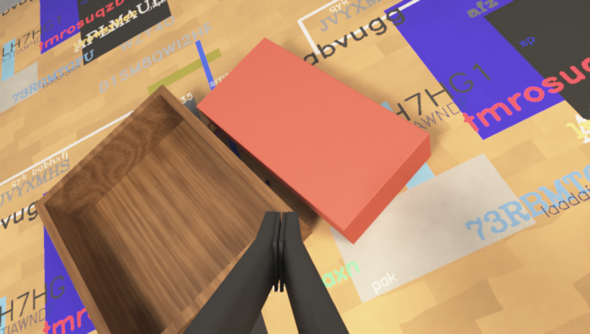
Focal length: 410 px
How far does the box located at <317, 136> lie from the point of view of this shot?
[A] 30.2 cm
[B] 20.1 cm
A
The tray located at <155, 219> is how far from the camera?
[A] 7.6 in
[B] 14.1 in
B
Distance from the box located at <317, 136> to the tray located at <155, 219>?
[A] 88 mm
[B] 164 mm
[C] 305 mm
B
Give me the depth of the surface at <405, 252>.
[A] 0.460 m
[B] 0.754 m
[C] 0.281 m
C
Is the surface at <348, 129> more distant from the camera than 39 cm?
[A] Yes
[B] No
B
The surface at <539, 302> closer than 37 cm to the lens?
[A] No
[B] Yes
B
